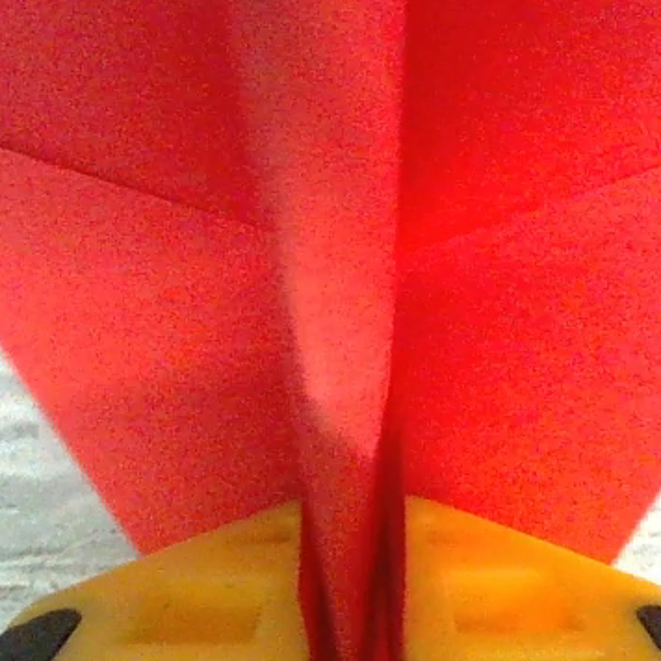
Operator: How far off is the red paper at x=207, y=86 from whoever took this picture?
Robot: 8 centimetres
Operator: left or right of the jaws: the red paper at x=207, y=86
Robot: left
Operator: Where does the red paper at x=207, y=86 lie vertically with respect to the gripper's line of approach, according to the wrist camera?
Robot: up: 6 centimetres
